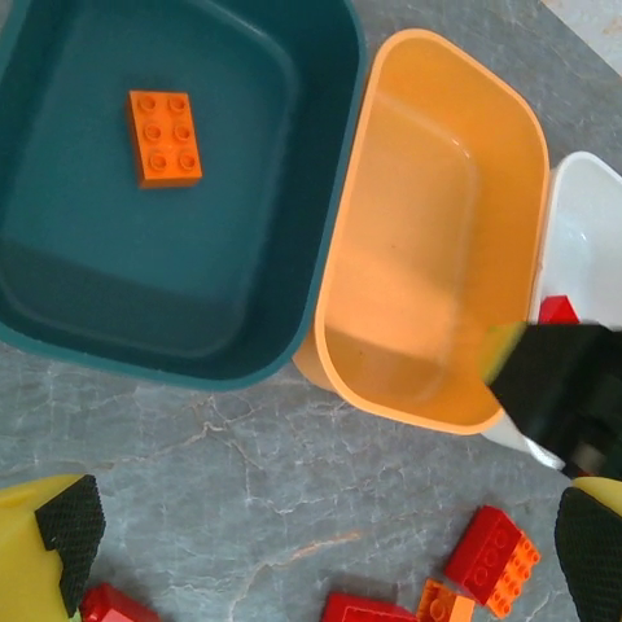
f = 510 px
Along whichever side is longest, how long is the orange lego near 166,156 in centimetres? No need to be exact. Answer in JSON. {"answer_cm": 5}
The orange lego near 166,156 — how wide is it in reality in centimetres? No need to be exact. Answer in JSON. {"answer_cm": 3}
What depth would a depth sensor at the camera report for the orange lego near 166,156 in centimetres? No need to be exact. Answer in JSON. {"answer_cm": 28}
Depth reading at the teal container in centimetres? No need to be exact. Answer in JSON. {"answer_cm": 29}
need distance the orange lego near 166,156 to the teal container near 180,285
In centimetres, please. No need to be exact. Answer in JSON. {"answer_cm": 7}
